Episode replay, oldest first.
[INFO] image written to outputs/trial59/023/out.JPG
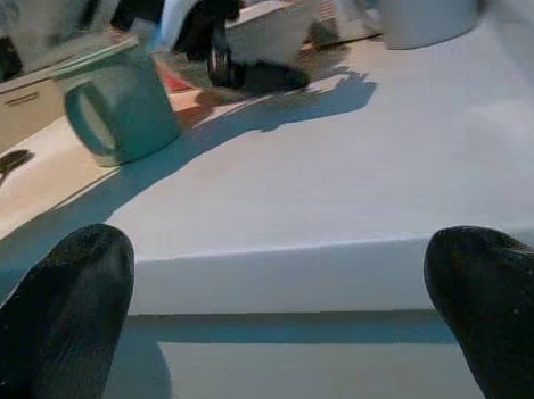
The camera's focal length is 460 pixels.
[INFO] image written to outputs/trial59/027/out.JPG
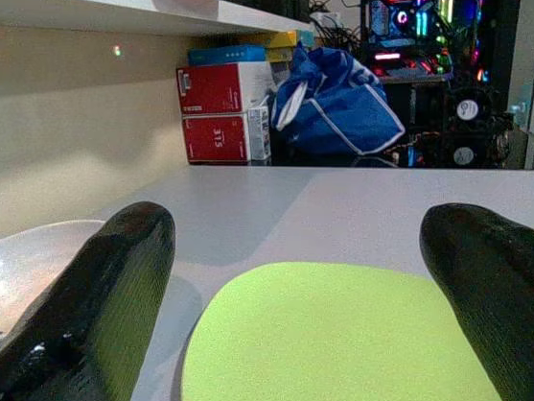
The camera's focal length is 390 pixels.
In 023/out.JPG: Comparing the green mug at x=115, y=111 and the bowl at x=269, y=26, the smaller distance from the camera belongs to the green mug.
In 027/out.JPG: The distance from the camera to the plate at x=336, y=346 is ten inches.
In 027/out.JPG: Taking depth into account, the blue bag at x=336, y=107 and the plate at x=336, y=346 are twenty-three inches apart.
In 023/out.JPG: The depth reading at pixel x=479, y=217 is seven inches.
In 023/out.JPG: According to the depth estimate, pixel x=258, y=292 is eight inches from the camera.
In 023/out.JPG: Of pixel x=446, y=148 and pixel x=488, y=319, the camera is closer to pixel x=488, y=319.
